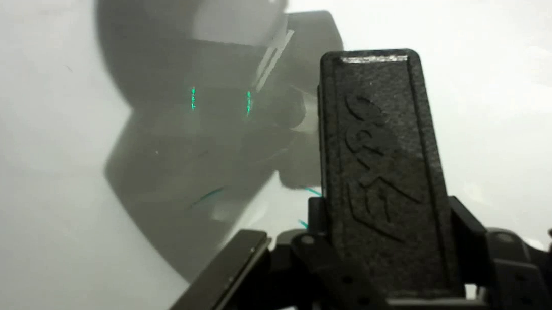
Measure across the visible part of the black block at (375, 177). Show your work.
True span ≈ 4.9 cm
Opposite edges: (321, 187), (441, 166)
Apparent span = √((441 - 321)² + (187 - 166)²) = 122 px
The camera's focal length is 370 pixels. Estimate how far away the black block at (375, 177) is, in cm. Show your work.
Depth = focal length × true span / apparent span = 370 × 4.9 / 122 = 14.9 cm
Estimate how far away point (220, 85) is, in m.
0.28
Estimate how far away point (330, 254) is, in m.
0.11
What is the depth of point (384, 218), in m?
0.14
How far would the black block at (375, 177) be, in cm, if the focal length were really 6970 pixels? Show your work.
Depth = focal length × true span / apparent span = 6970 × 4.9 / 122 = 279.9 cm
